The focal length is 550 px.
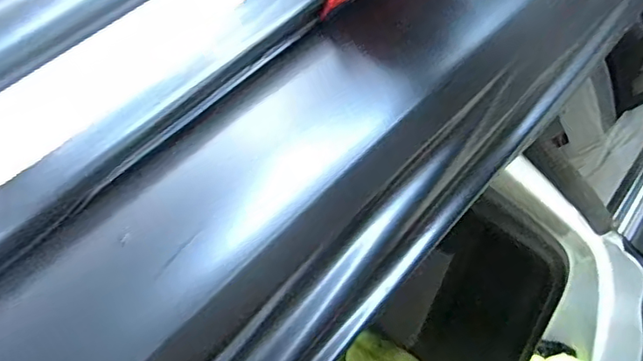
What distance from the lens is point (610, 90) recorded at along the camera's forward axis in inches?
25.89

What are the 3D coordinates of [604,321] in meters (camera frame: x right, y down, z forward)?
(0.416, 0.208, 0.762)

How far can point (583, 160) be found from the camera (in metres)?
0.658

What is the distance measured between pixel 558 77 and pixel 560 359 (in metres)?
0.550

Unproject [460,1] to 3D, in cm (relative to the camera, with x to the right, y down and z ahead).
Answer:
(9.3, -12.0, 36.1)

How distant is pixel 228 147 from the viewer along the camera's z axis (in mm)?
350

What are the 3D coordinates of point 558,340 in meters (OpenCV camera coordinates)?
(0.374, 0.253, 0.826)

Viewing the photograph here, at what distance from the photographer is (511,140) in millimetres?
427

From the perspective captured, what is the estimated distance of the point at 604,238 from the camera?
2.241 feet

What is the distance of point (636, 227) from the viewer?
675 mm

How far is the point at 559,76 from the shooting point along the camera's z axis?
1.452 ft

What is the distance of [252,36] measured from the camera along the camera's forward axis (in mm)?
335

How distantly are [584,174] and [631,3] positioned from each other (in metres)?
0.240

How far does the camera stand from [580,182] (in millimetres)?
631

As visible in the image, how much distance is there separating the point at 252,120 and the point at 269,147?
2.0 centimetres

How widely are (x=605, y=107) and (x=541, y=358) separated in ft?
1.301

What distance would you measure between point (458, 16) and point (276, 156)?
0.153 metres
